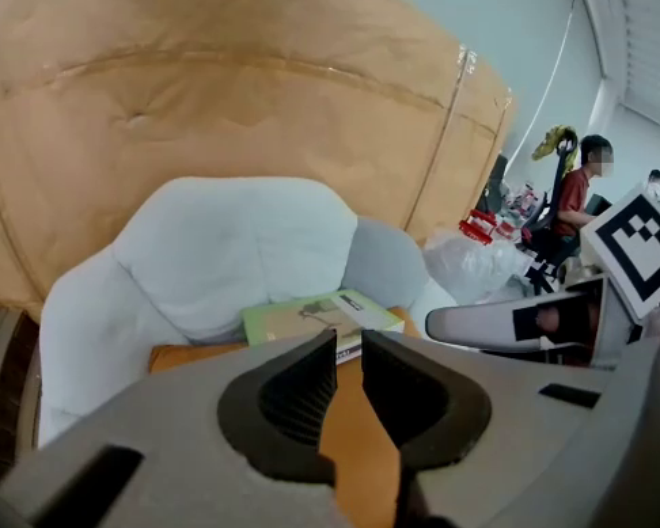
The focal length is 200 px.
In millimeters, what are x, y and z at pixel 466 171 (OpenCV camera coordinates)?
(508, -333, 613)

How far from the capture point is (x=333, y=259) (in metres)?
0.448

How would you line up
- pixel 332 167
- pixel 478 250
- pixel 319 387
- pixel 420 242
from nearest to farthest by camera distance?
pixel 319 387 < pixel 332 167 < pixel 478 250 < pixel 420 242

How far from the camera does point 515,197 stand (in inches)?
46.17

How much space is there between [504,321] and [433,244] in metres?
0.553

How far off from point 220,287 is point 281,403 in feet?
1.016

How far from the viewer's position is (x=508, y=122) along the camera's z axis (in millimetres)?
521

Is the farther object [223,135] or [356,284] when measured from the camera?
[356,284]

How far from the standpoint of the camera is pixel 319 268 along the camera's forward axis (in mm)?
433

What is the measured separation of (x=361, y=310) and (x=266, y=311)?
6.81 inches

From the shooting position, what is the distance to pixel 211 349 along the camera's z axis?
1.001ft

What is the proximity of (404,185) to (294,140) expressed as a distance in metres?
0.355

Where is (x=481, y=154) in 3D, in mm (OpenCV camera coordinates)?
(569, -401, 579)

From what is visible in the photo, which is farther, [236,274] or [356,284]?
[356,284]

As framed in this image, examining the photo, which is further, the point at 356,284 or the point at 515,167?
the point at 515,167

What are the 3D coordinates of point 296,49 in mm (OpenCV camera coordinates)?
(-72, -384, 252)

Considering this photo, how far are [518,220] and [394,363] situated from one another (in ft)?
5.740

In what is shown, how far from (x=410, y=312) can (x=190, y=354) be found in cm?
47.6

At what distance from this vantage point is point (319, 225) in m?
0.415

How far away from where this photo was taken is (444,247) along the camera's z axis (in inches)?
22.83

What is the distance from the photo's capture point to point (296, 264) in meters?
0.408

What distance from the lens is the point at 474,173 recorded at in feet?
2.080

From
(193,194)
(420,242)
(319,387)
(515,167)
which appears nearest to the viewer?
(319,387)
